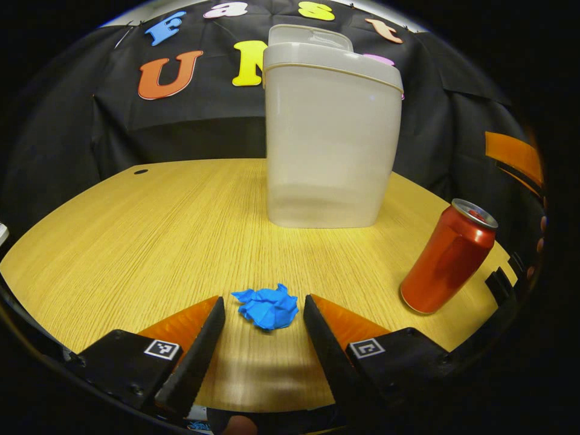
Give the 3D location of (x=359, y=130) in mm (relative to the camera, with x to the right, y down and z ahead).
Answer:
(87, -120, 203)

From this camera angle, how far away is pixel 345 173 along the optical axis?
0.234 metres

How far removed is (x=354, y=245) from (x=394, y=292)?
9.0cm

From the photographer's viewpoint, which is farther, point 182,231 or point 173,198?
point 173,198

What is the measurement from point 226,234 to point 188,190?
215 millimetres

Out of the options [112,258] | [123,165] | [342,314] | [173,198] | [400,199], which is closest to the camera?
[342,314]

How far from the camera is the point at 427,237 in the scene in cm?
26.6

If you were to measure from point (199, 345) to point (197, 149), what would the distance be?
2.466 ft

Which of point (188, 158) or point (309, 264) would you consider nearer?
point (309, 264)

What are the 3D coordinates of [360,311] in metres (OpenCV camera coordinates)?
(0.067, 0.095, 0.148)

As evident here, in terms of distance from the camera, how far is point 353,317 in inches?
4.24

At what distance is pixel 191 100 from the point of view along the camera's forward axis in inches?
21.84

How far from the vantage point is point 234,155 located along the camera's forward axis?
0.677 metres

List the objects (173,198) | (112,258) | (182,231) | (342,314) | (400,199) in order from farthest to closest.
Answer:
1. (400,199)
2. (173,198)
3. (182,231)
4. (112,258)
5. (342,314)

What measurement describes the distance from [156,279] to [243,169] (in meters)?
0.451

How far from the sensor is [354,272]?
195mm

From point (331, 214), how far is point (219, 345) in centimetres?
22.2

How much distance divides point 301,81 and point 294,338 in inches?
11.23

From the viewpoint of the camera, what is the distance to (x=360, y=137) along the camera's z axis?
0.208m

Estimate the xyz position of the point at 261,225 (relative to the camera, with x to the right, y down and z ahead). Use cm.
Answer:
(-3.9, 1.3, 27.0)

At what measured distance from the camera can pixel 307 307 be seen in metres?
0.137

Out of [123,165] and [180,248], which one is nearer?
[180,248]

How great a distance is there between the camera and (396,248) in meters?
0.236
